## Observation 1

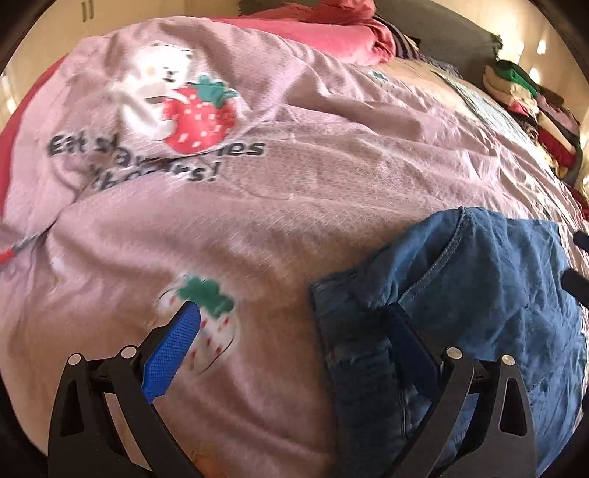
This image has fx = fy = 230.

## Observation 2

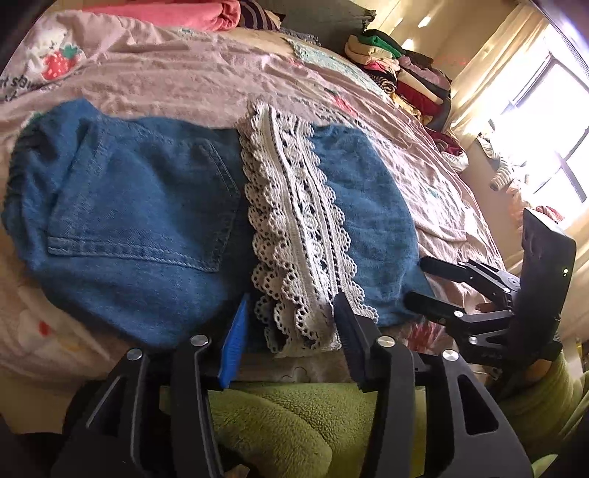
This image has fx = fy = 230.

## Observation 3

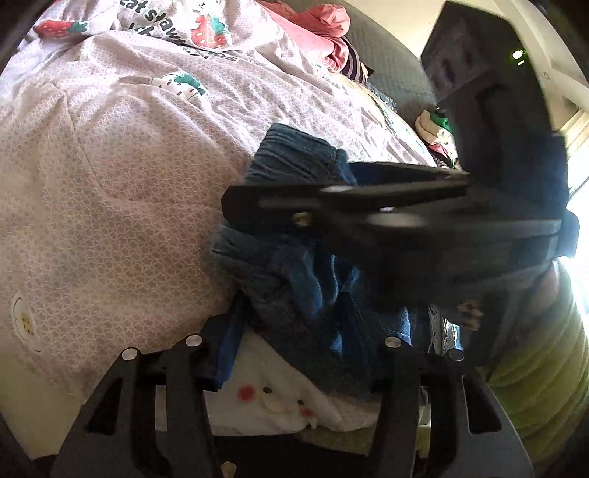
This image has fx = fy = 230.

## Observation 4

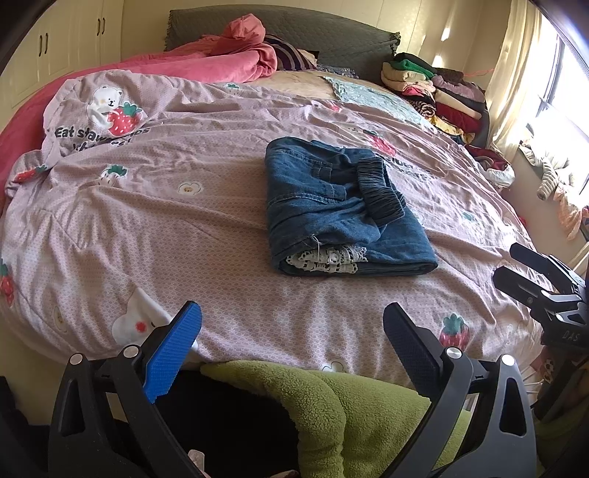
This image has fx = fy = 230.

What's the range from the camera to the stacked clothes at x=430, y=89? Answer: 122.5 cm
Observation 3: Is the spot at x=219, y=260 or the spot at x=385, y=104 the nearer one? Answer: the spot at x=219, y=260
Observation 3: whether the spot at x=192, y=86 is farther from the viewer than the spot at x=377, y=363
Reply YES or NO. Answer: YES
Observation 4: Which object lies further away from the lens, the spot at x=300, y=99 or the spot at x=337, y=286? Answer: the spot at x=300, y=99
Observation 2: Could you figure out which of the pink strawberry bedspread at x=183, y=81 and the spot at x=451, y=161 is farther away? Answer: the spot at x=451, y=161
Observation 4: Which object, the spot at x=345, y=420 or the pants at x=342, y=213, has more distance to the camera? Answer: the pants at x=342, y=213
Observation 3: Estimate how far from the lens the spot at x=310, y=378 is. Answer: 10.0 cm
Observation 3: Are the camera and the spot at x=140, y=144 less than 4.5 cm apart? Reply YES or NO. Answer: NO
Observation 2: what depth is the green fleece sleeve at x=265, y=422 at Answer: 6.9 cm
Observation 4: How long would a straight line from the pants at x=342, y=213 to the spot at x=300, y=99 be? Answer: 52.4 cm
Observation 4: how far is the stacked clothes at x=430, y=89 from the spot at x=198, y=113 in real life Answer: 179.4 cm
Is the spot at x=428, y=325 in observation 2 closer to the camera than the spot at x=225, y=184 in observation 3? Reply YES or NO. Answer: NO
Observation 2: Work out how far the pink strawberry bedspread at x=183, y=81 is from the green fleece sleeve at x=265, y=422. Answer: 34.3 cm
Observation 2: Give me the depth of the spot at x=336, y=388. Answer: 11.0 cm
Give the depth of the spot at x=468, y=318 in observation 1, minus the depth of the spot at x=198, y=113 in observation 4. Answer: -29.3 cm
